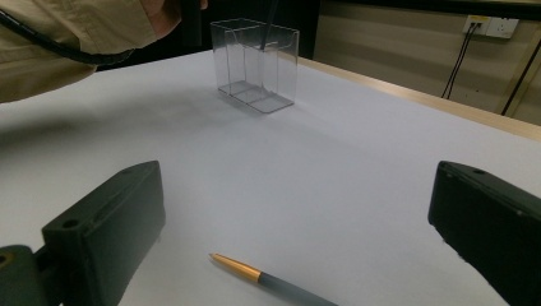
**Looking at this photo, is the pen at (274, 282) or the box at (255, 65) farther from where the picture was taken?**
My answer is the box.

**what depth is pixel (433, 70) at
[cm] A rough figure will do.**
136 cm or so.

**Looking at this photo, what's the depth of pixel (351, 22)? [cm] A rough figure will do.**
I'd estimate 153 cm.

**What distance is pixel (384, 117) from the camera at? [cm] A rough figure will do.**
I'd say 37 cm.

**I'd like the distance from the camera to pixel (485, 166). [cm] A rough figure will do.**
28 cm.

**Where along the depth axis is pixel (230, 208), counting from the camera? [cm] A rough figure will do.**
Depth: 23 cm.

